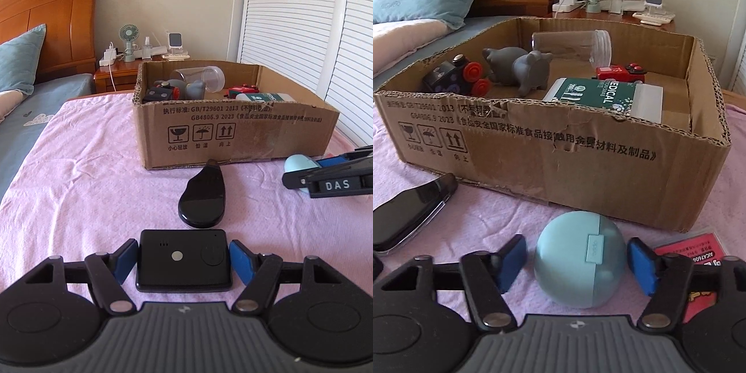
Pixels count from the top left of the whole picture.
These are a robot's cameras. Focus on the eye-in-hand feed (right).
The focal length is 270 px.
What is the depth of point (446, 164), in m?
0.188
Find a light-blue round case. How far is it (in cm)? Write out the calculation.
Position in the image: (581, 269)
Edge pixels: (535, 252), (625, 267)
Span in the image = √((625 - 535)² + (267 - 252)²) = 91 px
Real span ≈ 4.4 cm
Distance from the camera = focal length × real span / span in the image = 270 × 4.4 / 91 = 13.1 cm
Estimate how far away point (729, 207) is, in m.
0.186
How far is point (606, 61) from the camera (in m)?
0.289
